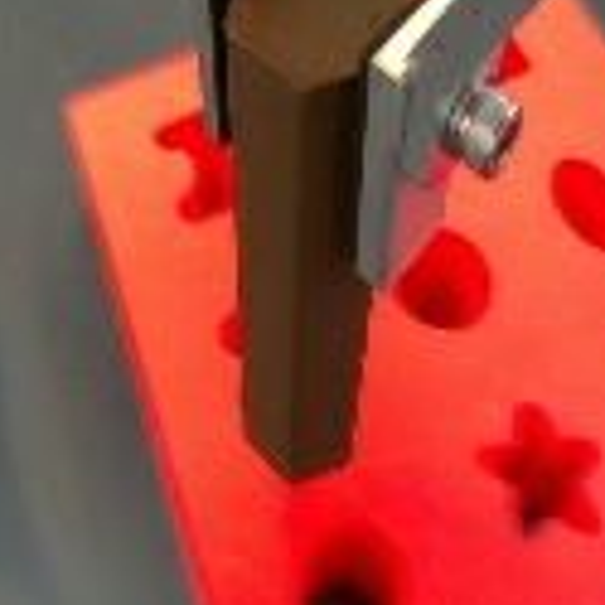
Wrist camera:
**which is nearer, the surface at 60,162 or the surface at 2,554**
the surface at 2,554

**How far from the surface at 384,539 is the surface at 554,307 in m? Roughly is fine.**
0.09 metres

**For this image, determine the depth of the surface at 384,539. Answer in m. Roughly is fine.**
0.24 metres

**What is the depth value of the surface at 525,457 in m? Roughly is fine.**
0.27 metres

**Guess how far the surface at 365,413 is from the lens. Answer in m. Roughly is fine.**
0.26 metres

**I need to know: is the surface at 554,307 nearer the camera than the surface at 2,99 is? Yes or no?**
yes

